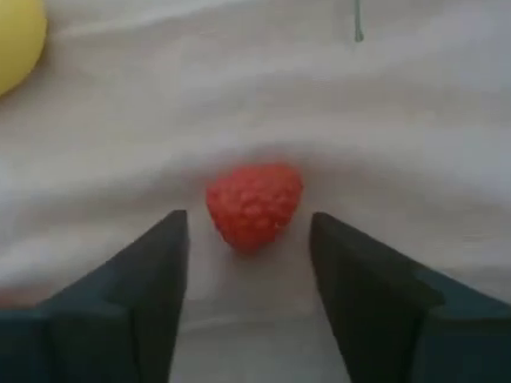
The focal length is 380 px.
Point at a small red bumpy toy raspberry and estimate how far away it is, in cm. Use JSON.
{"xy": [254, 195], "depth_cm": 10.2}
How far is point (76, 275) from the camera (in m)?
0.120
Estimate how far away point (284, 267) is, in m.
0.112
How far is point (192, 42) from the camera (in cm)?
13.4
